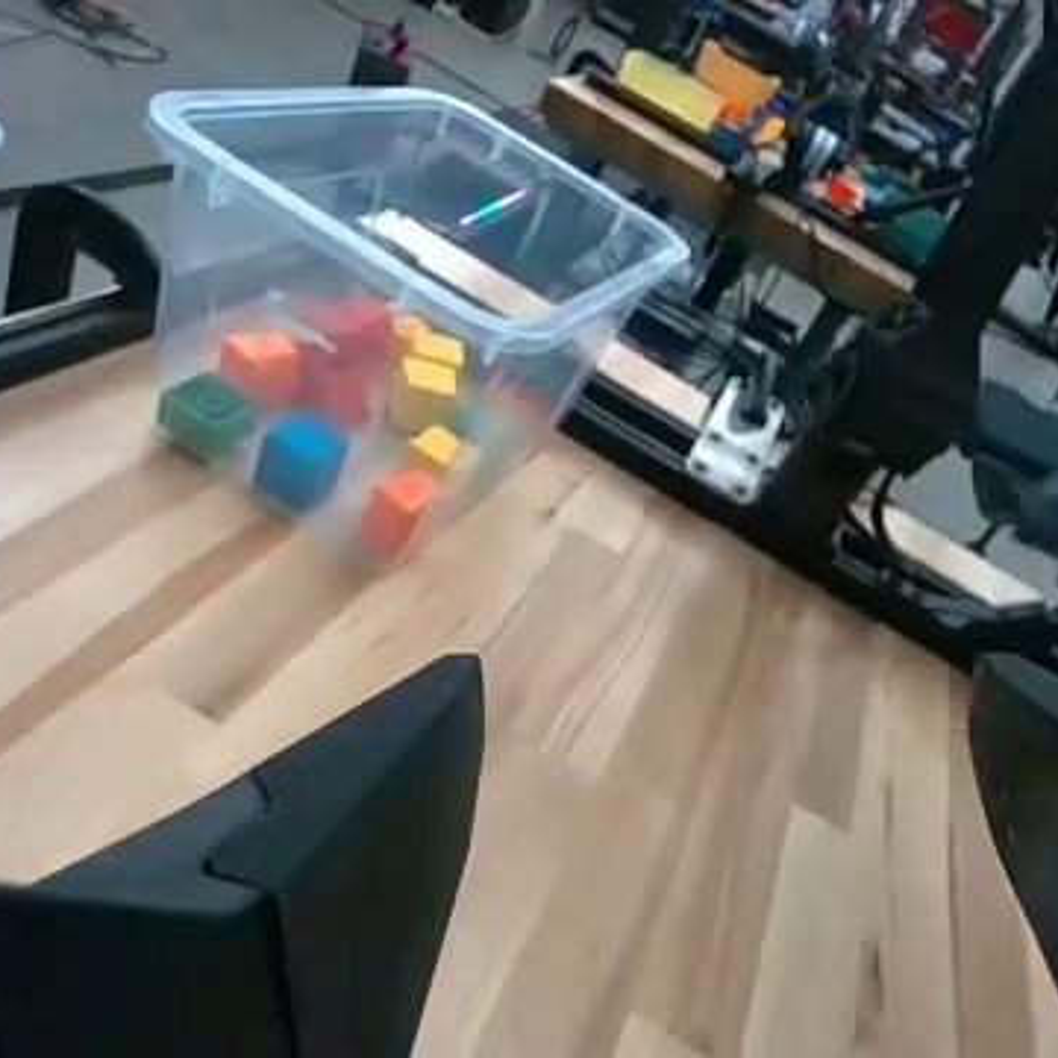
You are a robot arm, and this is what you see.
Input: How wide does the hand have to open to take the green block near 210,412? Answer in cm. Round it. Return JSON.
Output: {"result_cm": 4}
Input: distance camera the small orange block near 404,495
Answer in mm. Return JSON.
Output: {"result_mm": 423}
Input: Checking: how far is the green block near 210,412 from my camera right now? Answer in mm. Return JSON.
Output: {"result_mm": 436}
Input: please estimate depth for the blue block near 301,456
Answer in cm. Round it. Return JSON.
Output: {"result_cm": 43}
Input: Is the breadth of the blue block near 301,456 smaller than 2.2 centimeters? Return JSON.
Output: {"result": false}
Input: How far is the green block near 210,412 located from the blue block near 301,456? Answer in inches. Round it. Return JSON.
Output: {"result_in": 2}
